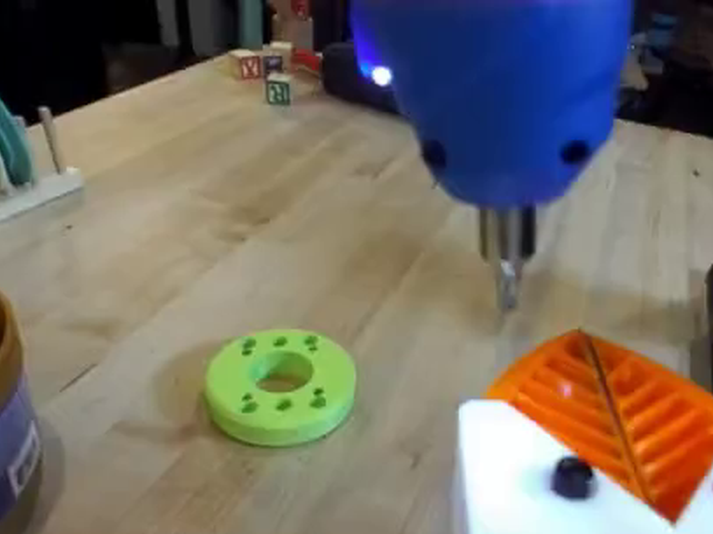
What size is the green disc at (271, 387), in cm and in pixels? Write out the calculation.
Actual size: about 8.5 cm
Opposite edges: (205, 387), (354, 387)
Size in the image = 354 - 205 = 149 px
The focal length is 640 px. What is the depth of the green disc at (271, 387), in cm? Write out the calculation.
Depth = focal length * actual size / size in the image = 640 * 8.5 / 149 = 36.5 cm
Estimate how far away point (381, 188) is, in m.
0.65
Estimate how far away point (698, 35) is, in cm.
177.7
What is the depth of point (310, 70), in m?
0.92
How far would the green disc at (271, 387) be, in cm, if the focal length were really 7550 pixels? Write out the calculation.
Depth = focal length * actual size / size in the image = 7550 * 8.5 / 149 = 430.7 cm
